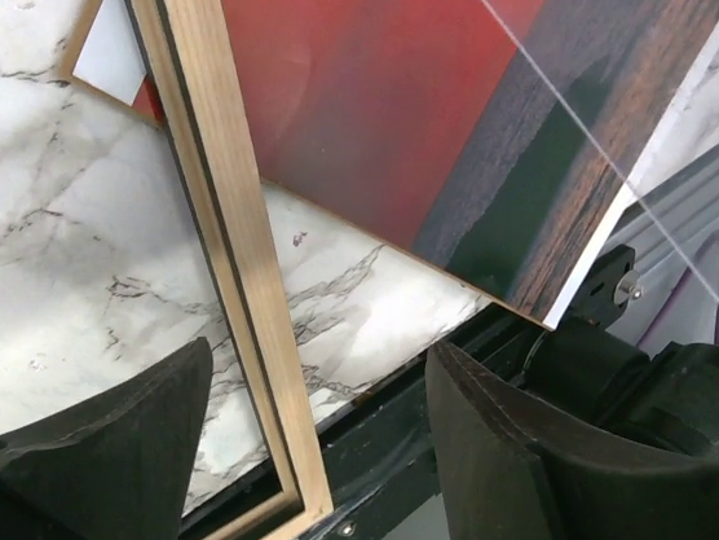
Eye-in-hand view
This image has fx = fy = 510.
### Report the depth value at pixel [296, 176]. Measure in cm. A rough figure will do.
19cm.

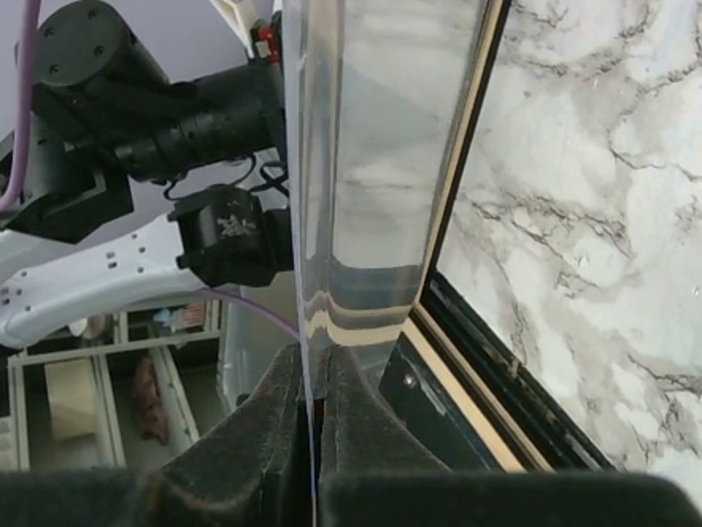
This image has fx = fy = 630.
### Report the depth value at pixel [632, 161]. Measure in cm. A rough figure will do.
31cm.

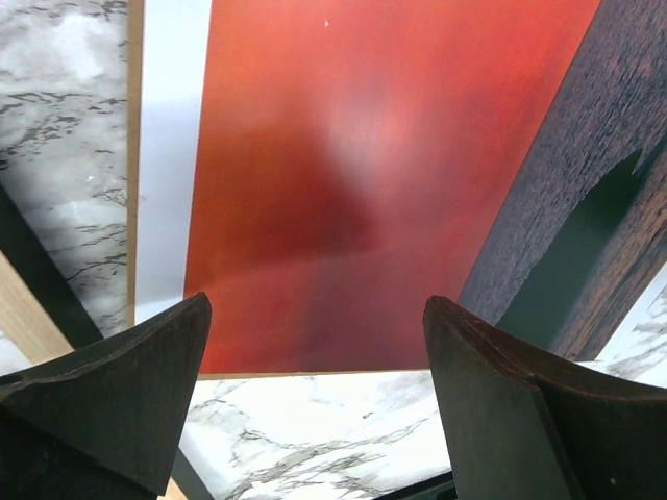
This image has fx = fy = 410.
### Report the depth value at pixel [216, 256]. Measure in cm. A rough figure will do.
16cm.

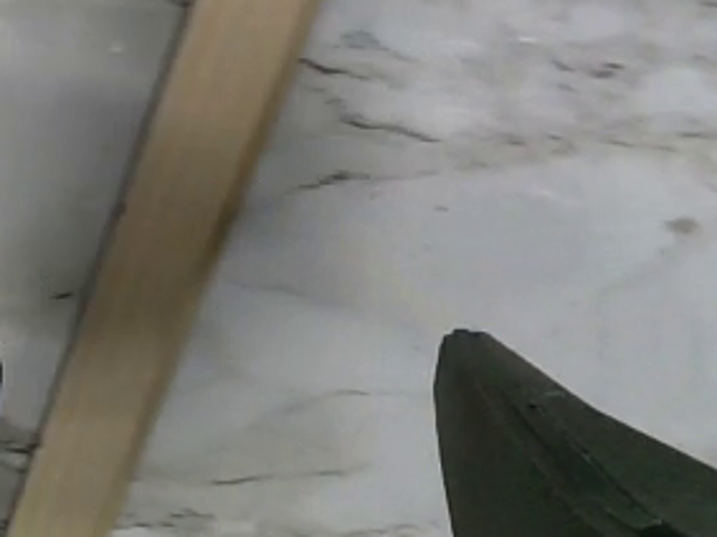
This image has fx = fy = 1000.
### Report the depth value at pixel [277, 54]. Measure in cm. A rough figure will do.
15cm.

